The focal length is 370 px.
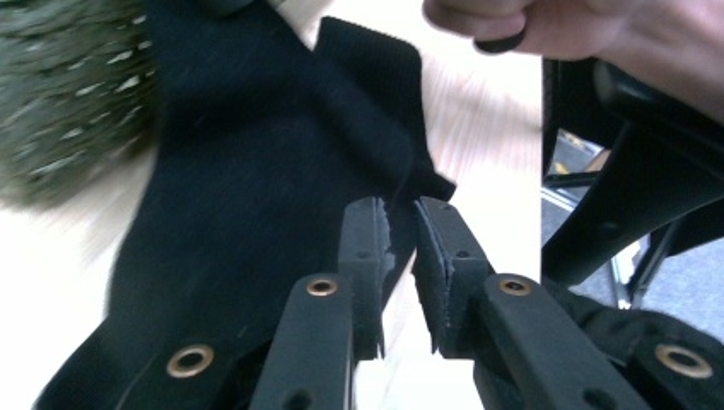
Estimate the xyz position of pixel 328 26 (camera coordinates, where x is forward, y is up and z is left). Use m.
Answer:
(0.227, 0.110, 0.021)

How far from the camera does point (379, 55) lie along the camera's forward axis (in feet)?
0.744

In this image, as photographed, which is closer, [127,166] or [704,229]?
[127,166]

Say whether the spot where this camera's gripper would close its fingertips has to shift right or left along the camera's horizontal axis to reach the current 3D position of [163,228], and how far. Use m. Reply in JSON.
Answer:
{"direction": "left", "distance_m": 0.068}

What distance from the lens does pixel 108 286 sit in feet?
0.393

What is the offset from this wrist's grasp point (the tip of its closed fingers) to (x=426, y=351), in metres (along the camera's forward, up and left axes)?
(0.033, -0.050, -0.016)

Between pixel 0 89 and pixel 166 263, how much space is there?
0.063m

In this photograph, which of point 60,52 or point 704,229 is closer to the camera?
point 60,52

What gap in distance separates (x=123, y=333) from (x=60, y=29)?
87 millimetres

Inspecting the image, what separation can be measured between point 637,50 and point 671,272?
144.3cm

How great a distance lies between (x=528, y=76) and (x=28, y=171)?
1.065 ft

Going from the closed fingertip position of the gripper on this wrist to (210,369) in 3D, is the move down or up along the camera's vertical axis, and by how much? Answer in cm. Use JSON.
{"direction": "down", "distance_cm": 1.8}

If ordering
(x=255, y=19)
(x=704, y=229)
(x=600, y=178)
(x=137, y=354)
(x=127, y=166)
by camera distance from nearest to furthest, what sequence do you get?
(x=137, y=354) → (x=127, y=166) → (x=255, y=19) → (x=600, y=178) → (x=704, y=229)

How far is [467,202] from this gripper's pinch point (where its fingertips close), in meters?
0.099

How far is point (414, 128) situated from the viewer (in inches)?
8.39

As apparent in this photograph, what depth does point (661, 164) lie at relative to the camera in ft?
0.988

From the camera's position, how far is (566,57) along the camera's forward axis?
6.91 inches

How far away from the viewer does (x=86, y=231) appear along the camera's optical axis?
12.9 cm

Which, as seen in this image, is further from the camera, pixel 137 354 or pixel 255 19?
pixel 255 19

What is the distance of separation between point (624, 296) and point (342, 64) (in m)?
1.312

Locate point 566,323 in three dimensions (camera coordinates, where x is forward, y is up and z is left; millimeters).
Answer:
(51, -17, -28)

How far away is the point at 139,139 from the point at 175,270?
8.4cm

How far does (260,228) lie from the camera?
113mm

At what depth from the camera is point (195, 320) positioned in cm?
9.5

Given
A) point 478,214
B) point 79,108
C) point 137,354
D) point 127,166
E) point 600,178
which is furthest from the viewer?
point 600,178

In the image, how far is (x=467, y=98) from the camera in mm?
256

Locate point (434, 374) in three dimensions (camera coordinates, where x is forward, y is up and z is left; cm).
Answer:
(14.3, -6.6, -2.8)
